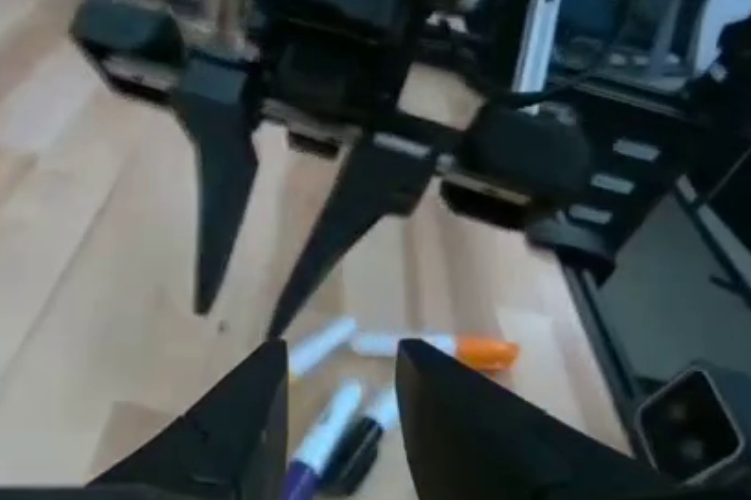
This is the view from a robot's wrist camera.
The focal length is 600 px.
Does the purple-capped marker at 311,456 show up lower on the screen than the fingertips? Yes.
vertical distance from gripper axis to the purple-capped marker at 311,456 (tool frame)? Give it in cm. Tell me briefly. Looks like 8.7 cm down.
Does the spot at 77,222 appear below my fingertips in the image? No.
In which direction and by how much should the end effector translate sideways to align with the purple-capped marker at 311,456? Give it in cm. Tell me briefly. I'd say 0.3 cm to the left.
